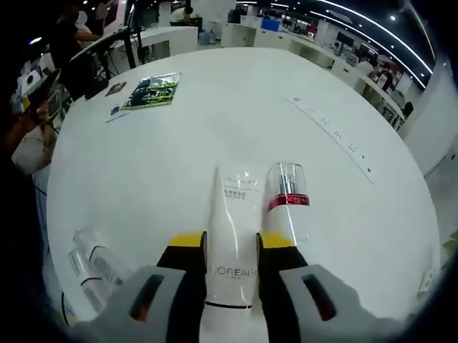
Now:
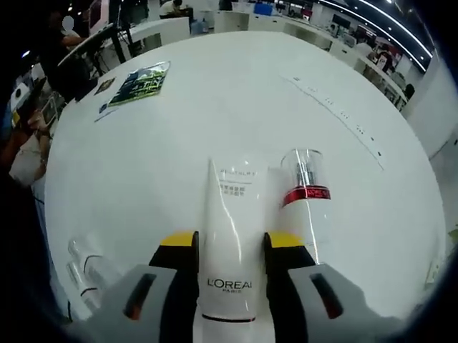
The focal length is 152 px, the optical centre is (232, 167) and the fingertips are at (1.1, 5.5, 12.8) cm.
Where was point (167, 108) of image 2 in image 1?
[176, 118]
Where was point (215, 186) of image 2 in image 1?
[220, 190]
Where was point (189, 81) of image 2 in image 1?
[198, 94]
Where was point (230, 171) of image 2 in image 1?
[233, 179]
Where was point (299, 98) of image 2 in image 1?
[297, 118]
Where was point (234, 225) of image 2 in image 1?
[232, 225]
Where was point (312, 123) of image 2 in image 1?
[305, 141]
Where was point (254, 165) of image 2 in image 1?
[251, 175]
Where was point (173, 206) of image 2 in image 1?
[180, 207]
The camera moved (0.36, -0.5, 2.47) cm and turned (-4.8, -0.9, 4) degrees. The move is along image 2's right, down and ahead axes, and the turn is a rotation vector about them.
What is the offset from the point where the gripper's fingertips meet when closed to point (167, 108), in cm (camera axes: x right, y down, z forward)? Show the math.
Same point in image 1: (176, 118)
Lens distortion: too large to triangulate
Depth by eye ≈ 19.9 cm
Right of the camera ≈ -9.5 cm
Down from the camera ≈ -8.7 cm
Offset = (right, down, depth) - fingertips = (-9.5, -8.7, 19.9) - (1.1, 5.5, 12.8) = (-10.6, -14.2, 7.1) cm
Is that point where the fingertips would close? no
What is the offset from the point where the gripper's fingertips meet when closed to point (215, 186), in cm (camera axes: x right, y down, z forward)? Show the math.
Same point in image 1: (220, 190)
Lens distortion: small
Without the rotation = (220, 190) rotated by (4.8, 0.9, -4) degrees = (224, 178)
Disparity in x = 224 - 215 = 9 px, too small to triangulate
Depth by eye ≈ 14.4 cm
Right of the camera = (x - centre x) · depth / focal length = (215 - 232) · 14.4 / 152 = -1.6 cm
Down from the camera = (y - centre y) · depth / focal length = (186 - 167) · 14.4 / 152 = 1.8 cm
Offset = (right, down, depth) - fingertips = (-1.6, 1.8, 14.4) - (1.1, 5.5, 12.8) = (-2.7, -3.7, 1.6) cm
Is that point where the fingertips would close? no
